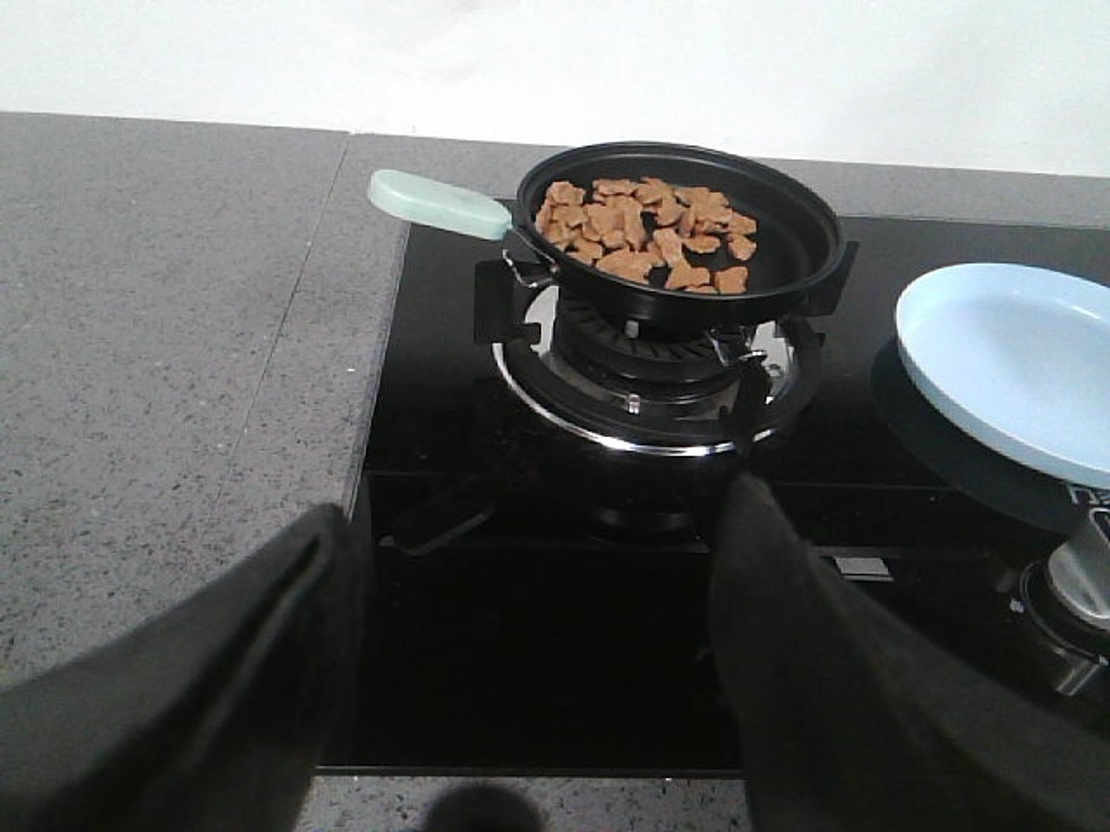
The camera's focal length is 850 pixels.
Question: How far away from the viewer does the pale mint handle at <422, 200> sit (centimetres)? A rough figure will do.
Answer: Approx. 35 cm

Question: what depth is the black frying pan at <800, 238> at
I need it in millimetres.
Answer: Approx. 452 mm

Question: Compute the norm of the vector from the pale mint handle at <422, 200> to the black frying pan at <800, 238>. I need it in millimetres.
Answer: Approx. 209 mm

